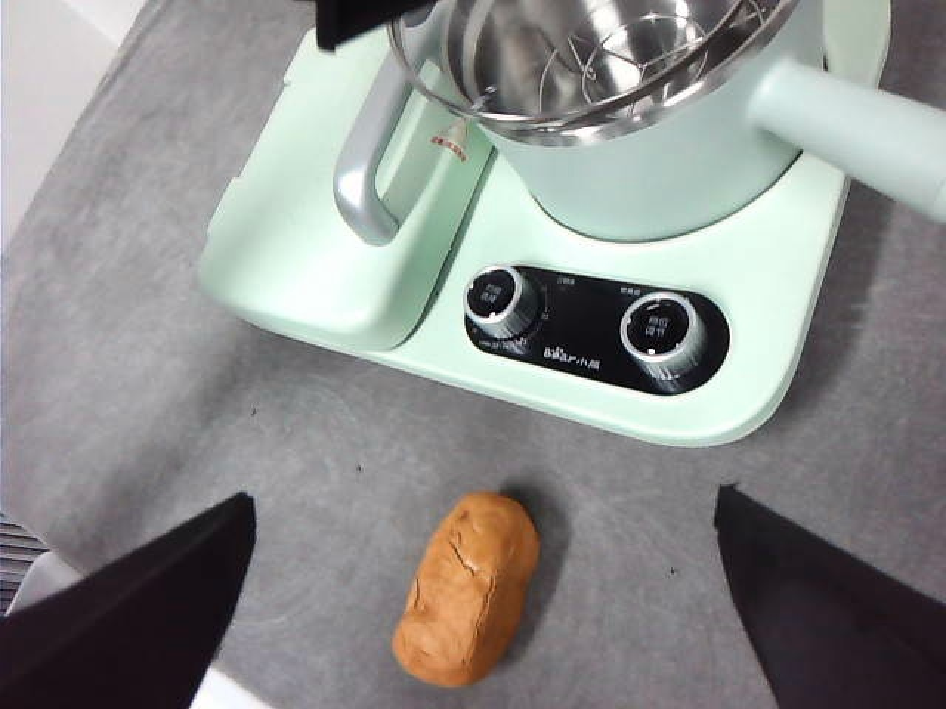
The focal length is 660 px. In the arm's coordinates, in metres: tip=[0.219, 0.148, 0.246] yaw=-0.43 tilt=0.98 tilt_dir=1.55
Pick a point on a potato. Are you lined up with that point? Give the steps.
Potato: pixel (458, 624)
Spot straight below the gripper: (739, 630)
Offset right in the image: about -0.112 m
Offset up in the image: about 0.002 m
Image right, in the arm's axes = (cos(yaw), sin(yaw)) = (cos(-0.43), sin(-0.43)) = (0.909, -0.417)
Image up, in the arm's axes = (-sin(yaw), cos(yaw)) = (0.417, 0.909)
Move = offset right * image right + offset up * image up = -0.112 * (0.909, -0.417) + 0.002 * (0.417, 0.909) = (-0.101, 0.049) m
Target = tip + move = (0.219, 0.148) + (-0.101, 0.049) = (0.118, 0.197) m
Distance to move = sqrt((-0.101)^2 + 0.049^2) = 0.112 m
Lined up (within 0.02 m)? 0.112 >= 0.02, so no
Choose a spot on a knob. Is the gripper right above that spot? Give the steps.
Knob: pixel (500, 303)
Spot straight below the gripper: (739, 630)
Offset right in the image: about -0.070 m
Offset up in the image: about 0.141 m
Image right, in the arm's axes = (cos(yaw), sin(yaw)) = (cos(-0.43), sin(-0.43)) = (0.909, -0.417)
Image up, in the arm's axes = (-sin(yaw), cos(yaw)) = (0.417, 0.909)
Move = offset right * image right + offset up * image up = -0.070 * (0.909, -0.417) + 0.141 * (0.417, 0.909) = (-0.005, 0.157) m
Target = tip + move = (0.219, 0.148) + (-0.005, 0.157) = (0.214, 0.305) m
Distance to move = sqrt((-0.005)^2 + 0.157^2) = 0.157 m
Lined up (within 0.02 m)? 0.157 >= 0.02, so no
